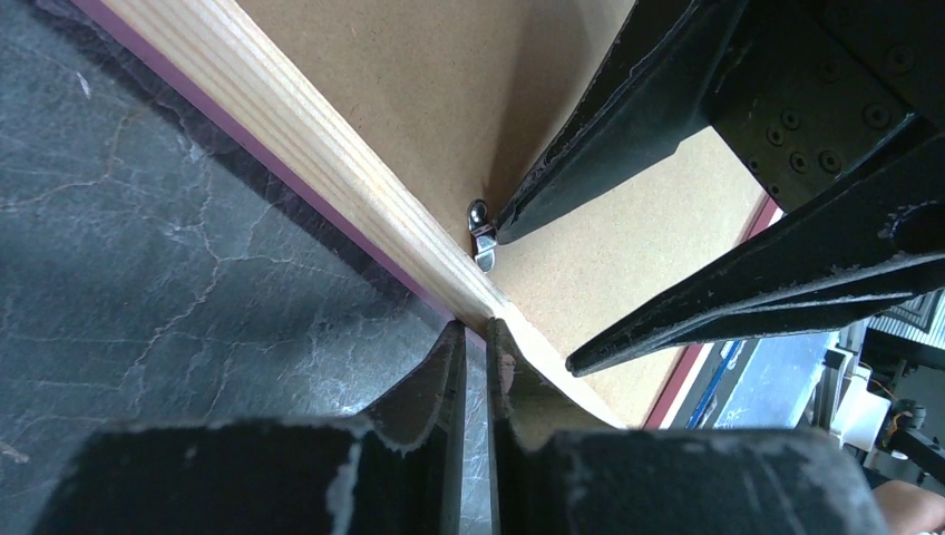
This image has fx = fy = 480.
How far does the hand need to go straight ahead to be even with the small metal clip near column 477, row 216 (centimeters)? 2.4 cm.
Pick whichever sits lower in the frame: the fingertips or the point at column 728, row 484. The point at column 728, row 484.
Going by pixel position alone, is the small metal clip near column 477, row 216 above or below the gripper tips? Above.
